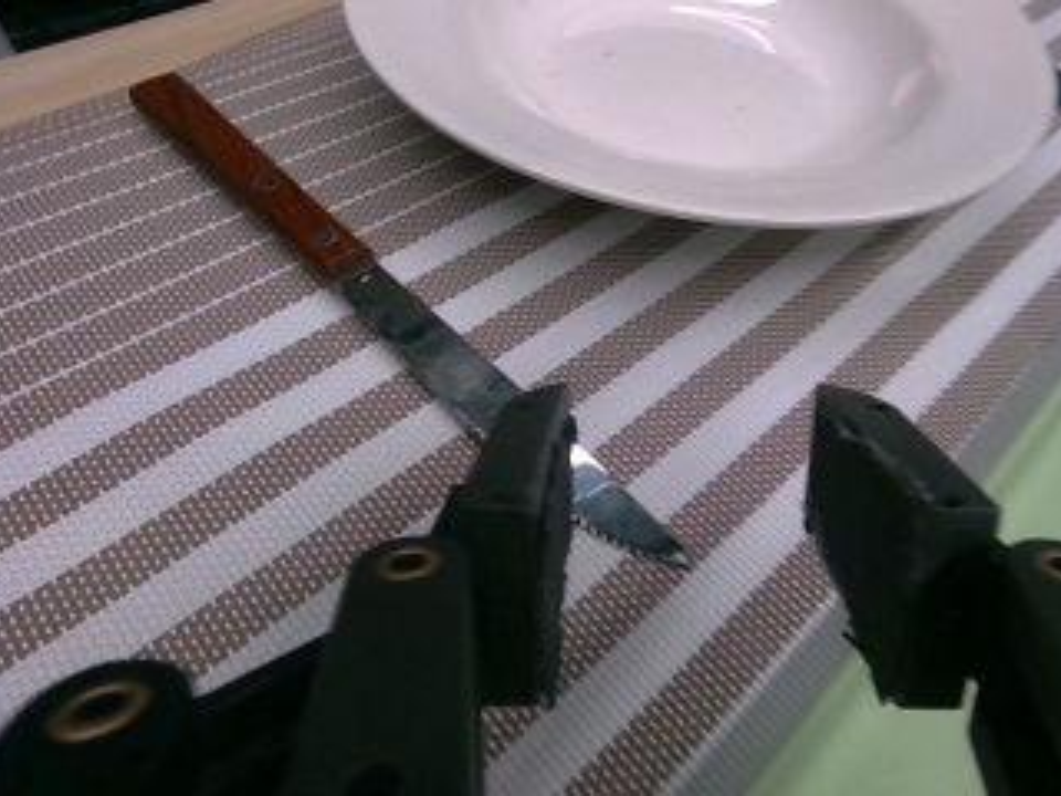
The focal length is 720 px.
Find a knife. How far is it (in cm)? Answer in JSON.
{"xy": [452, 369], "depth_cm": 16.5}
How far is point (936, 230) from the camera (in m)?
0.219
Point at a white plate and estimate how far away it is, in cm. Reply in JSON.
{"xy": [741, 111], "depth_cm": 23.1}
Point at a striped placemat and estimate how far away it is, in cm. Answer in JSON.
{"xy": [187, 439], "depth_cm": 15.1}
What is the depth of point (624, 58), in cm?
24.1
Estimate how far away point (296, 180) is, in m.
0.201
